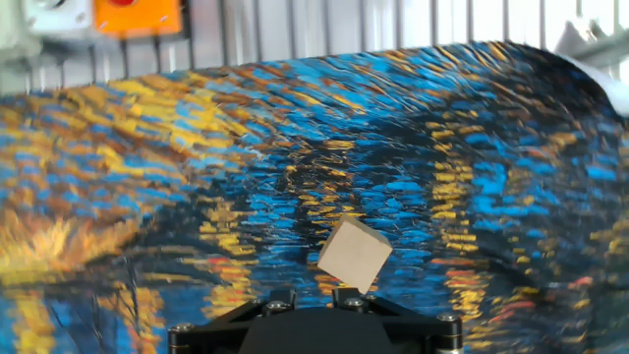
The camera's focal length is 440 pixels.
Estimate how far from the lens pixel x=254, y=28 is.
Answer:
51.3 cm.
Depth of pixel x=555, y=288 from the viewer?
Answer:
49.9 cm.
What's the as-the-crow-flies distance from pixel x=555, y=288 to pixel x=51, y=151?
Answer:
61.3 cm.
